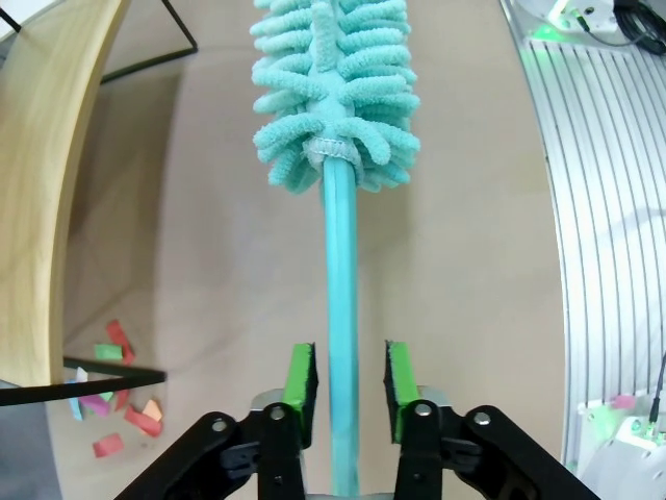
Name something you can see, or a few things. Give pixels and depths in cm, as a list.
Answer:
- shelf board [52,189]: 21.8 cm
- teal handle [341,314]: 12.5 cm

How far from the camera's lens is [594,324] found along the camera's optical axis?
1.423 feet

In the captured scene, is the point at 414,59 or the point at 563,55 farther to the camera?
the point at 563,55

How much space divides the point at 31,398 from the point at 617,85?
855mm

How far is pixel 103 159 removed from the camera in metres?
0.41

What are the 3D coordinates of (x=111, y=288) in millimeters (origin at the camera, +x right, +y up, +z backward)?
(-256, -35, -374)

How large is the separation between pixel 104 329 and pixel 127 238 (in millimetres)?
108

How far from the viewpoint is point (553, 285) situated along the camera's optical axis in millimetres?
318

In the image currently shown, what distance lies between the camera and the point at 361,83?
0.13 meters

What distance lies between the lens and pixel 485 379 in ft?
1.02

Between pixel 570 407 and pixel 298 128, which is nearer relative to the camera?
pixel 298 128

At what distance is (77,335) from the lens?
0.37 m

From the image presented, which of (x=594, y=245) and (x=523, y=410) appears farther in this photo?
(x=594, y=245)

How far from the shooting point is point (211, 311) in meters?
0.35

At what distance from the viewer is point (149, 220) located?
0.38 m

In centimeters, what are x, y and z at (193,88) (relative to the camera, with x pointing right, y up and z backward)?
(-17.7, 20.7, -40.8)

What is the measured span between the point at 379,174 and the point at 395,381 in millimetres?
78

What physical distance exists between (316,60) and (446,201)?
0.797ft
